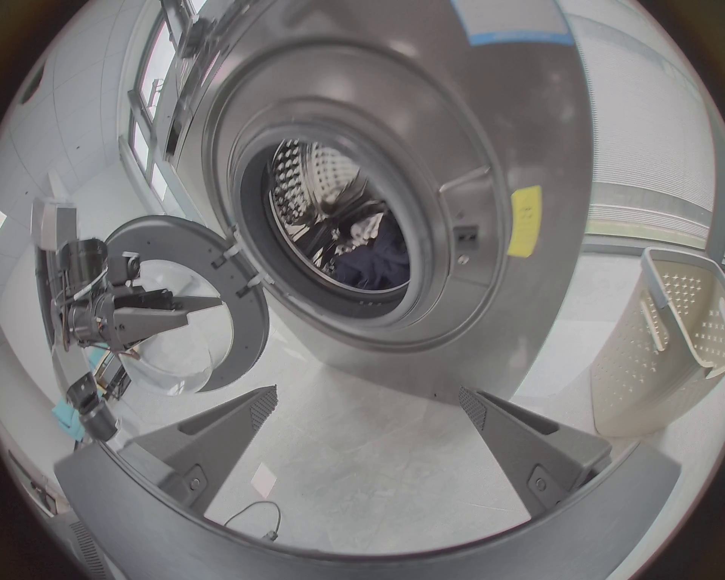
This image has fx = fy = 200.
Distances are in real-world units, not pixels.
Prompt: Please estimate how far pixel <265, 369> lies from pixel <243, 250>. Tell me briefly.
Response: About 64.0 cm, straight-line.

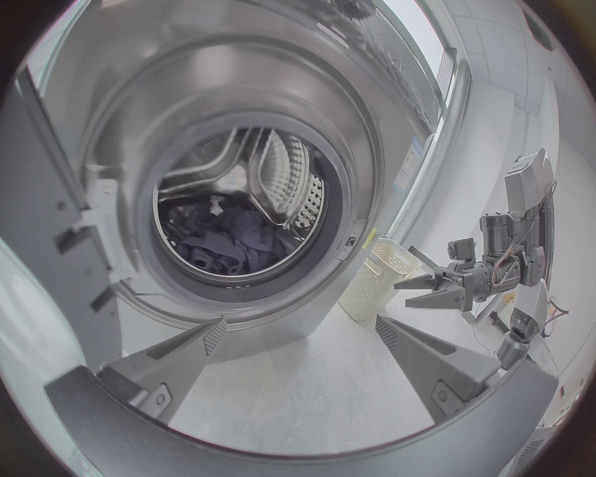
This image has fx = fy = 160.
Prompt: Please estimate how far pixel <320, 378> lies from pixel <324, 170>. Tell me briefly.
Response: About 63.1 cm, straight-line.

